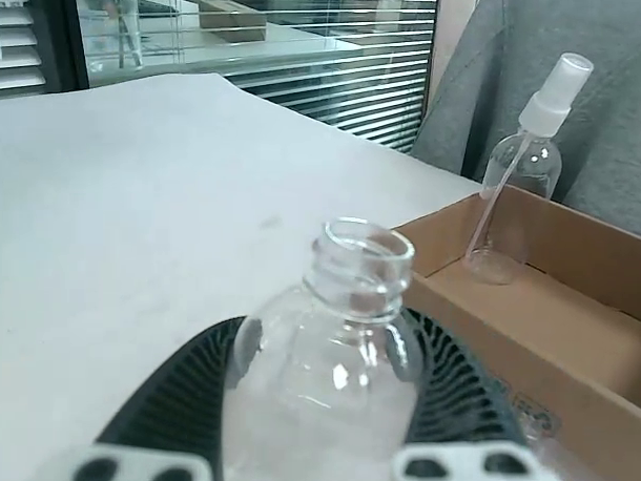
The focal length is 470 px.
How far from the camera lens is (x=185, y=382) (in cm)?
9.9

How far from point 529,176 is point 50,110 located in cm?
51.8

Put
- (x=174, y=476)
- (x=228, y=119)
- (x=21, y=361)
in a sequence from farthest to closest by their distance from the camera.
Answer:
1. (x=228, y=119)
2. (x=21, y=361)
3. (x=174, y=476)

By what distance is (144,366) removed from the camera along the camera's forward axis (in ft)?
0.854

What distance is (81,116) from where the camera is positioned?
546mm

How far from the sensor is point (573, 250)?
0.351 metres

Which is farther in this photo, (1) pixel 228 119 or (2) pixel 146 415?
(1) pixel 228 119

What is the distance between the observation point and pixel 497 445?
0.259ft

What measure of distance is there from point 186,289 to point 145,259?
4.5cm

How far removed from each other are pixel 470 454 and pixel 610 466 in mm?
184

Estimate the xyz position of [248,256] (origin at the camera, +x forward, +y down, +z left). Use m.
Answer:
(0.357, 0.012, 0.054)

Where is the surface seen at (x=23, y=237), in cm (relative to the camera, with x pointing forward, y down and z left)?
(34.4, -0.2, 21.2)

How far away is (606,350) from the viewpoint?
1.004 feet

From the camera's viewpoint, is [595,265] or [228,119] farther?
[228,119]

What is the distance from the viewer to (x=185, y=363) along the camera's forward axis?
10.3 centimetres

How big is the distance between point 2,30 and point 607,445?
0.739 meters

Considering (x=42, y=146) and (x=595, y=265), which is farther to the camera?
(x=42, y=146)

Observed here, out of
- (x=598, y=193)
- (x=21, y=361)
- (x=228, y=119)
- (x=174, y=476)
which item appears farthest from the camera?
(x=228, y=119)

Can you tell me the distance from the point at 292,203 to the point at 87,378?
0.743ft

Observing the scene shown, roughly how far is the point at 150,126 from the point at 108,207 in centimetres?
17.8

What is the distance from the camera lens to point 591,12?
0.388 metres

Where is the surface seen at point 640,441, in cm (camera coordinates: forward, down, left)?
(19.8, 8.6, -13.7)

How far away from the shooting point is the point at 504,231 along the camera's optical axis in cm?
34.3
